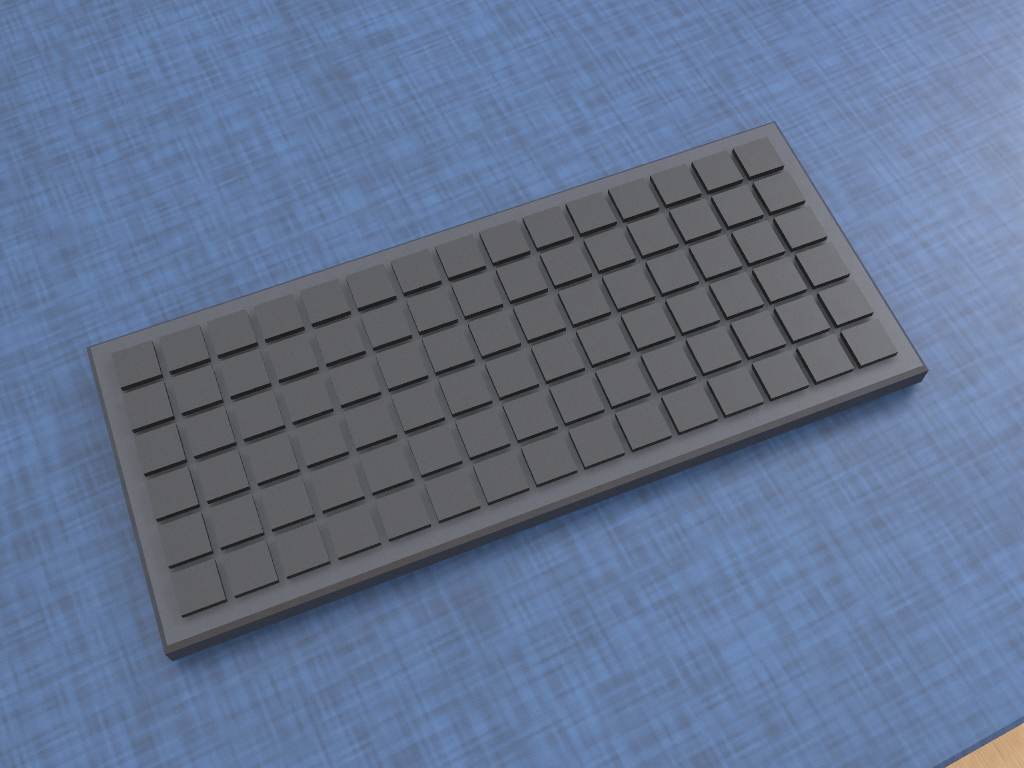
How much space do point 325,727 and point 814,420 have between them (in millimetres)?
214

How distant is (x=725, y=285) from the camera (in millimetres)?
469

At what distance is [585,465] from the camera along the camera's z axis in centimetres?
43.5

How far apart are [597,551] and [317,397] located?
0.120 meters

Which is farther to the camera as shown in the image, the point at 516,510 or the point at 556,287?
the point at 556,287

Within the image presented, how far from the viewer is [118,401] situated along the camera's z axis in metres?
0.453

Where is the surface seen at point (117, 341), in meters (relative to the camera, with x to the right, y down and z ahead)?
(-0.154, -0.017, 0.465)

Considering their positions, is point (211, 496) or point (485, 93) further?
point (485, 93)

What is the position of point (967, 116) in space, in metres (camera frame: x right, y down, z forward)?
(0.202, -0.119, 0.526)

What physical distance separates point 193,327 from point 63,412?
0.203ft

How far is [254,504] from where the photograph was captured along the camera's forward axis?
430 millimetres

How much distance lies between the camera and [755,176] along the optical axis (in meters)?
0.494

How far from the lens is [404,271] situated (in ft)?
1.555

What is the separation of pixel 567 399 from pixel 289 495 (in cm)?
10.9

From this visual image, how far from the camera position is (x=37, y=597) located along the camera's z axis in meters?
0.433

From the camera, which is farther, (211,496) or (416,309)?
(416,309)

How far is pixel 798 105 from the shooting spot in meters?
0.530
